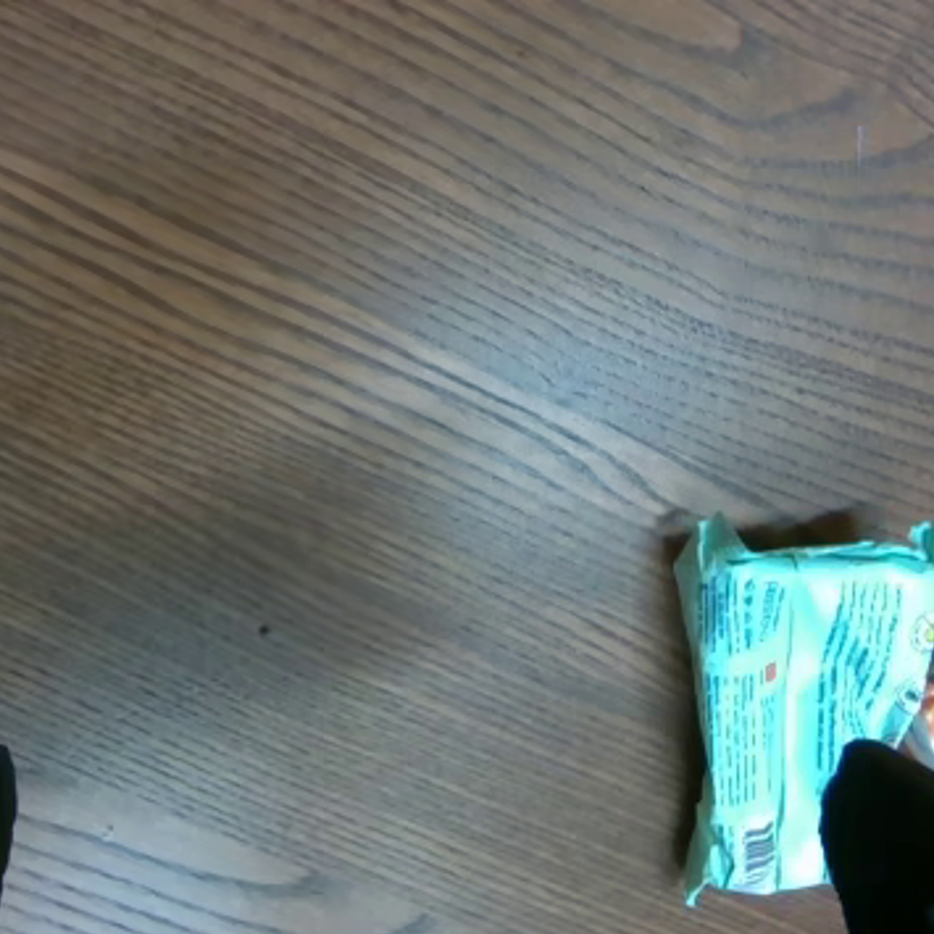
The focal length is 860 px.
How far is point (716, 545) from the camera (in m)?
0.245
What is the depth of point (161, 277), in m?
0.241
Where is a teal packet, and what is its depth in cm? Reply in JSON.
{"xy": [814, 619], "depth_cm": 23.2}
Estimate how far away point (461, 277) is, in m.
0.248
